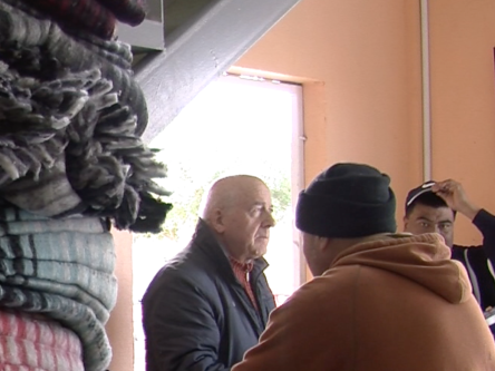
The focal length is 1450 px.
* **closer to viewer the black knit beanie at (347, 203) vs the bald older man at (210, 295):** The black knit beanie.
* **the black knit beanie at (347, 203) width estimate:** 0.21 m.
